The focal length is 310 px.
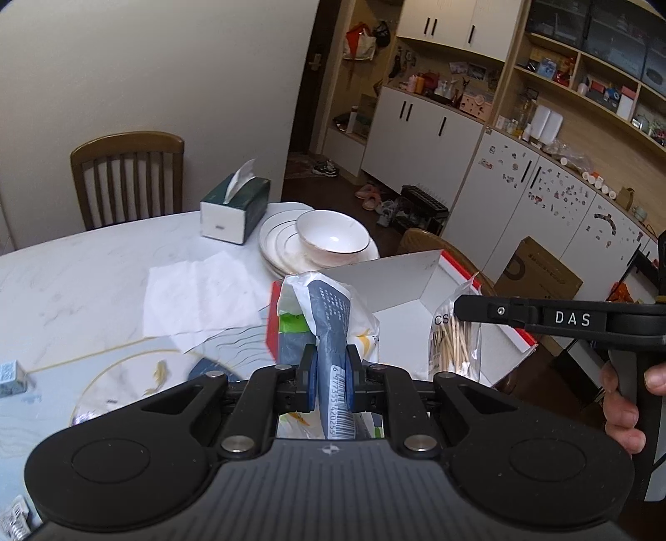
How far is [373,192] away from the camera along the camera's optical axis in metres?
2.55

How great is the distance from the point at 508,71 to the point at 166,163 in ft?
6.40

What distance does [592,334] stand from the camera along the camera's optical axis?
0.11 m

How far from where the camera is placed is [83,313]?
346mm

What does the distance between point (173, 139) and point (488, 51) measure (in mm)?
1882

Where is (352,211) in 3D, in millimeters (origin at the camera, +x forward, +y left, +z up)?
(2391, -175, 513)

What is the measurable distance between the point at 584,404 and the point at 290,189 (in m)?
2.67

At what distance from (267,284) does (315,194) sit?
7.023 ft

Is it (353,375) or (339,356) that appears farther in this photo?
(339,356)

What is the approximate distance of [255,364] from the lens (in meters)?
0.37

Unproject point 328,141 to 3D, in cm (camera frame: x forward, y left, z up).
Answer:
(294.6, 1.2, 137.5)

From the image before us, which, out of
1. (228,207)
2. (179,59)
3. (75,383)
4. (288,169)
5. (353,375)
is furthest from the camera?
(288,169)

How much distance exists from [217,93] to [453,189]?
1.59 meters

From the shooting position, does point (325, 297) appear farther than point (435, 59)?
No

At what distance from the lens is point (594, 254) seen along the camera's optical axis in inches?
48.84

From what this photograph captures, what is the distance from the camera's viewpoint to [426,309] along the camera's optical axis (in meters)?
0.51

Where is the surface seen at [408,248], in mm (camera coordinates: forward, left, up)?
(716, -184, 69)

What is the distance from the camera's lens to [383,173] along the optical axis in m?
2.46

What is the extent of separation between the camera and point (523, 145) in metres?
1.46

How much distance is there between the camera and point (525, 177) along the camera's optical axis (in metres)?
1.50

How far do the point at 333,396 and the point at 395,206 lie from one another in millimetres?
2357

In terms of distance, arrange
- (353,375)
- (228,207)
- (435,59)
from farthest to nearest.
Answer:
(435,59)
(228,207)
(353,375)

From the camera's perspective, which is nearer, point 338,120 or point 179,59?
point 179,59
